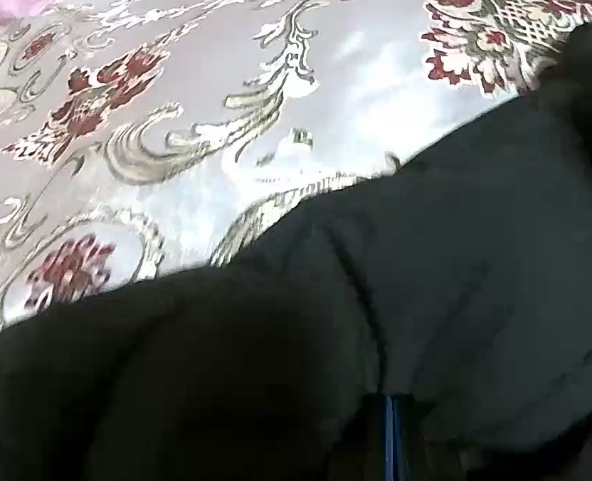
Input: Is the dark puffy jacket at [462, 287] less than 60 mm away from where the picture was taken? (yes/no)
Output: No
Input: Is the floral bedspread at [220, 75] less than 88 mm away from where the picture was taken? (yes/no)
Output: No
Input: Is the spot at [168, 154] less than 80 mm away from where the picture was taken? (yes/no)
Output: No
